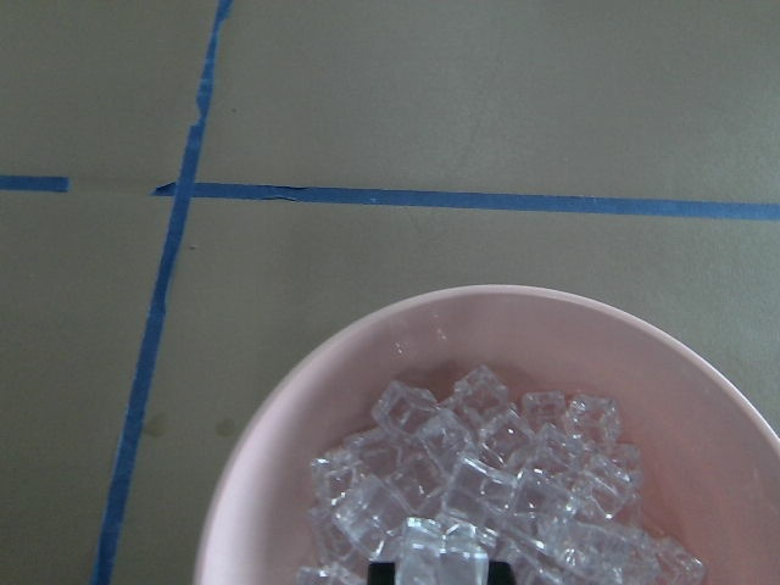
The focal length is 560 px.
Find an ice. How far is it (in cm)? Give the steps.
Location: (542, 407)
Edge pixels: (522, 412), (564, 409)
Size in pixels = √((564 − 522)² + (412 − 409)²) = 42 px
Physical size ≈ 1.8 cm
Distance from the camera = focal length × physical size / size in pixels = 560 × 1.8 / 42 = 24.0 cm
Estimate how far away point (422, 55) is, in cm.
36.5
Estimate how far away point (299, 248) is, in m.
0.322
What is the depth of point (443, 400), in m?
0.261
